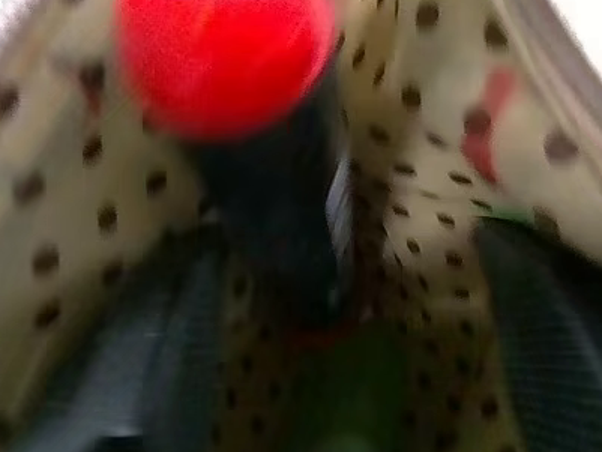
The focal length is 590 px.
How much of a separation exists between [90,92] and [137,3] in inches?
0.53

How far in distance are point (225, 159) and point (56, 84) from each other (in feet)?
0.068

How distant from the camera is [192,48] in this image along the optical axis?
0.062 meters

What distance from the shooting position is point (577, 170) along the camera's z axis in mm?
60

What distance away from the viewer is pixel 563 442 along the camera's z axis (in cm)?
6.6

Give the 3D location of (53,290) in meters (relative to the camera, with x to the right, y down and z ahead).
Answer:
(-0.031, 0.008, 0.077)

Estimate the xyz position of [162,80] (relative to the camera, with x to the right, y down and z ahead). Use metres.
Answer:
(-0.015, -0.016, 0.063)

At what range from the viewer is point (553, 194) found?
6.6 cm

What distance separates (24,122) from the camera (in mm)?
65

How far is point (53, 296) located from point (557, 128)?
0.063 metres

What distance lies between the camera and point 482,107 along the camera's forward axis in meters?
0.066

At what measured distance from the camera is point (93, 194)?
7.7 centimetres

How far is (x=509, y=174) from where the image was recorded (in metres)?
0.069

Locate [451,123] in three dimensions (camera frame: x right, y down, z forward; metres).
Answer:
(0.019, -0.013, 0.074)

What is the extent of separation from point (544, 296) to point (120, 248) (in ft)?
0.186

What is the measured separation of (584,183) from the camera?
0.060 m

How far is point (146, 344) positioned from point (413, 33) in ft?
0.153

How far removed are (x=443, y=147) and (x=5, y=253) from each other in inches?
2.19
